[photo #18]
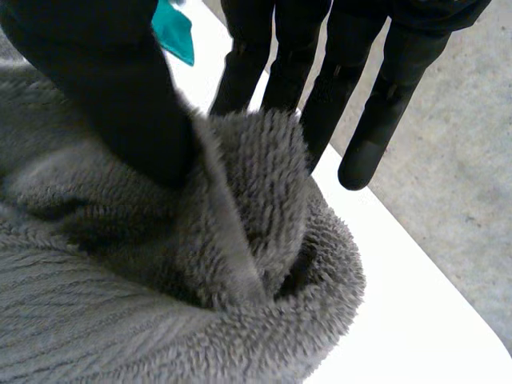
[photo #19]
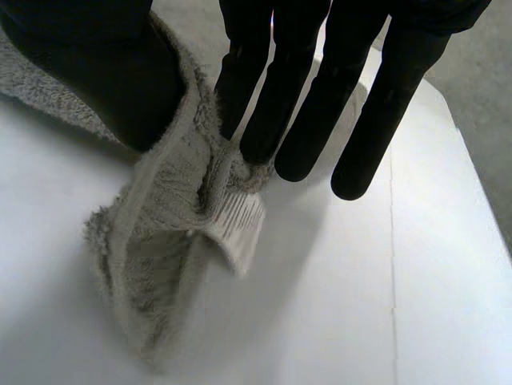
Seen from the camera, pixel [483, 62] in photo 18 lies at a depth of 21.2 in.
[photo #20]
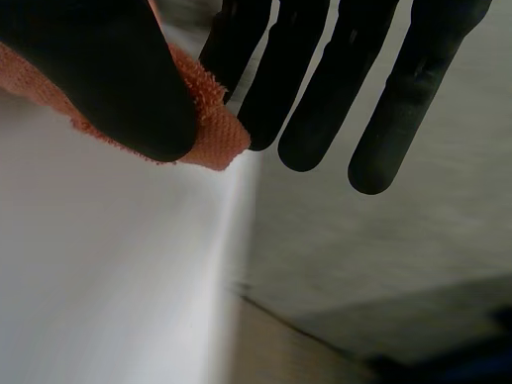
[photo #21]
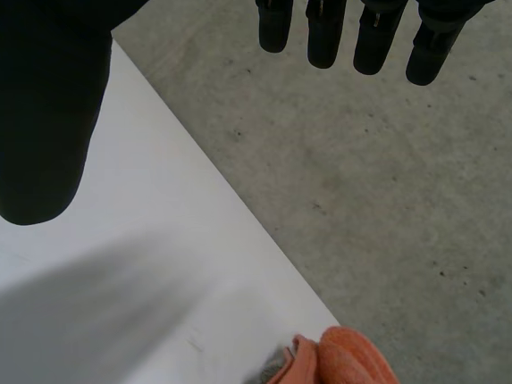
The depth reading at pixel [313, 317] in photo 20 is 49.4 in.
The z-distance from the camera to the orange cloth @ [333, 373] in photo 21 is 10.6 in.
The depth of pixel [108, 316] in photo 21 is 10.1 in.
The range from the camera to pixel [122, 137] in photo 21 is 18.0 in.
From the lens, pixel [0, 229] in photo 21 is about 9.2 in away.
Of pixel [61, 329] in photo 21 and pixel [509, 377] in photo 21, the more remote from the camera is pixel [509, 377] in photo 21.
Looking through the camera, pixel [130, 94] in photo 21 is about 22.8 in away.
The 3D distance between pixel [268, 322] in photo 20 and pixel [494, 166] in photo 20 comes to 29.4 in.
